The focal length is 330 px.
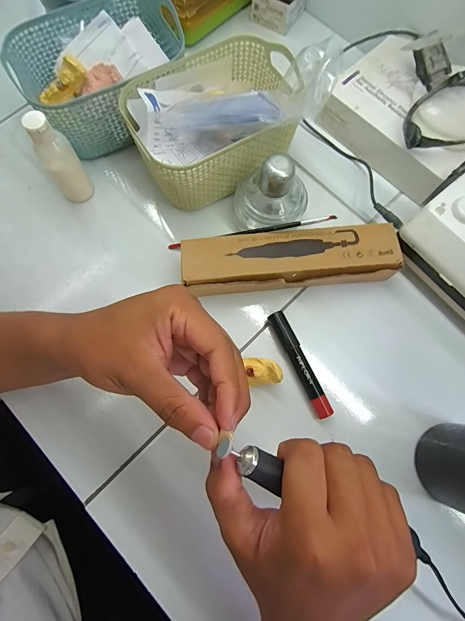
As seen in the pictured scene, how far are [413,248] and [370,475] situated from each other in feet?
0.734

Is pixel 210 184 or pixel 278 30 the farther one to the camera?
pixel 278 30

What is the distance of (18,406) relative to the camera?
1.019ft

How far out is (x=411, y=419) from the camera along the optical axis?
1.036 feet

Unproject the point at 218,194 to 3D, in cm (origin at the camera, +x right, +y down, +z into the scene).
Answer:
(-1.5, -12.6, 35.6)

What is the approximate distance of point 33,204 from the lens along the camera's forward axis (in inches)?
15.01

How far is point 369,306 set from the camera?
0.342 meters

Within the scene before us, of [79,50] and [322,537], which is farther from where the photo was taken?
[79,50]

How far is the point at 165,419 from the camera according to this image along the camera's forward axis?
7.23 inches

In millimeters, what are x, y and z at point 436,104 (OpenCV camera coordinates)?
(215, -216, 345)

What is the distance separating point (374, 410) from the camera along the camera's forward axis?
327mm

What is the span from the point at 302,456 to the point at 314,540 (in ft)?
0.126

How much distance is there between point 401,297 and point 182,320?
0.248 metres

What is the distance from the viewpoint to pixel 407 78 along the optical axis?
0.369 metres

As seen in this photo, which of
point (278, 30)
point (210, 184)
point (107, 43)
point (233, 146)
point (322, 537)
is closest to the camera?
point (322, 537)

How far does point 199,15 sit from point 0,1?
0.304m

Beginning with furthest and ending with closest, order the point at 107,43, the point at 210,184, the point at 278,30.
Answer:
the point at 278,30, the point at 107,43, the point at 210,184

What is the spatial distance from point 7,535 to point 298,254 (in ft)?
1.322

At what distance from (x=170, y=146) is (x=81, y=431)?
0.305 metres

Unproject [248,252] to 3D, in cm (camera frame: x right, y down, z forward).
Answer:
(1.6, -5.7, 32.1)

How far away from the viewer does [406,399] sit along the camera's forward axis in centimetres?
32.1

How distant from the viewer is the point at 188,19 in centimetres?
39.9

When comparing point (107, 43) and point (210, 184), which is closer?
point (210, 184)
